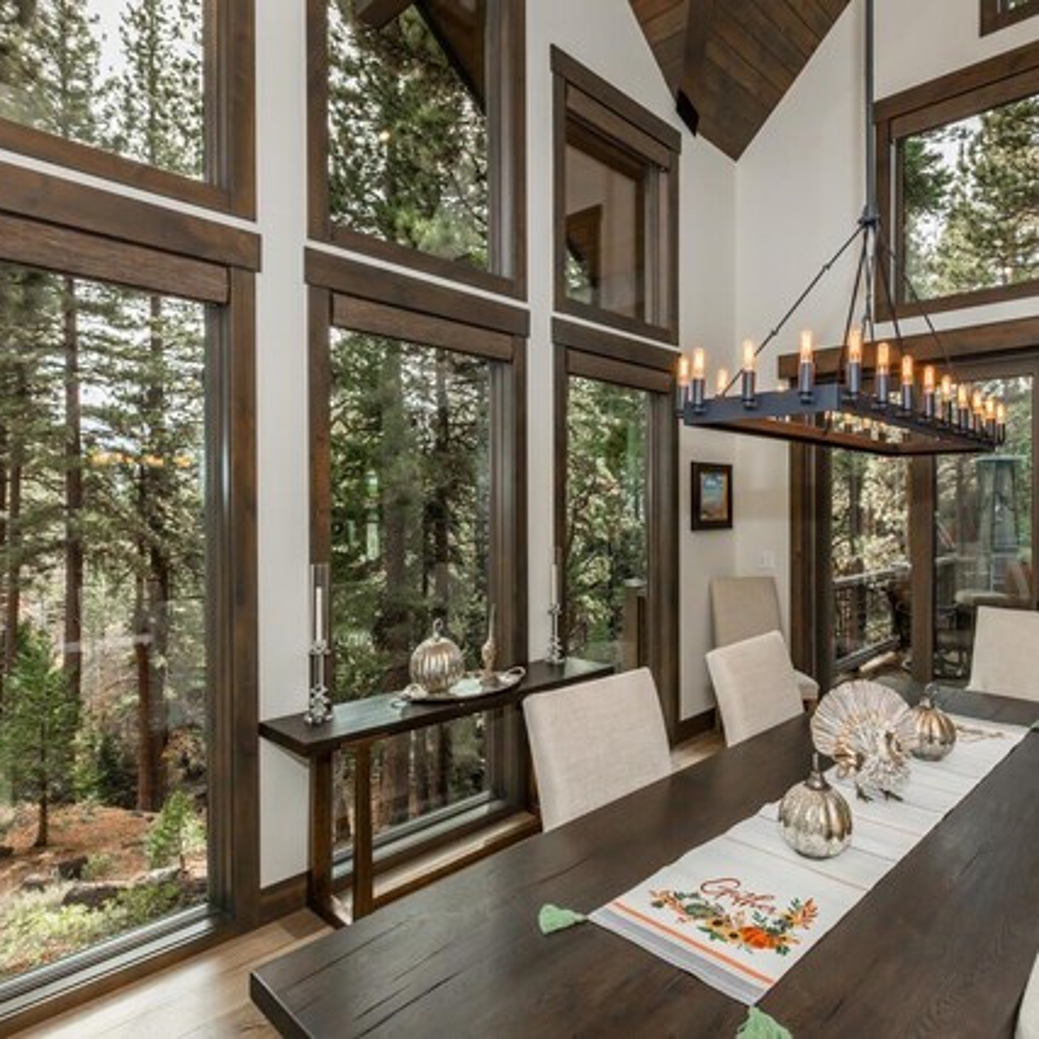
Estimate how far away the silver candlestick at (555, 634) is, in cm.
361.9
